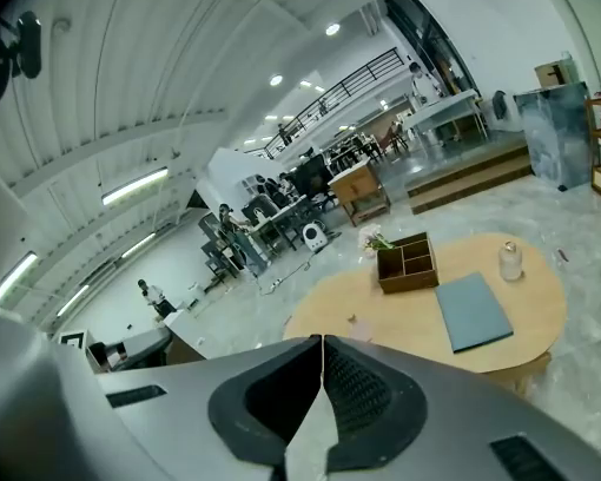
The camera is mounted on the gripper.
Taking depth into account, what's the distance between the spot at (159,244) and the container at (360,328)?
[1] 4.02 metres [2] 6.00 metres
[2]

What is the depth value of the spot at (302,203)?
[1] 15.74 metres [2] 5.14 metres [3] 8.99 metres [4] 2.93 metres
[4]

How far are the spot at (356,230) and the spot at (301,252) from each other?
[1] 1.08 metres [2] 1.74 metres
[1]

From this vantage point, how far off is the spot at (356,230)?
[1] 1.46 metres [2] 2.43 metres
[2]

What's the camera depth reading for the container at (360,328)?
[1] 0.24 metres [2] 0.46 metres
[2]

Is the camera more than 5 metres away from the spot at (256,287)?
[1] No [2] Yes
[1]

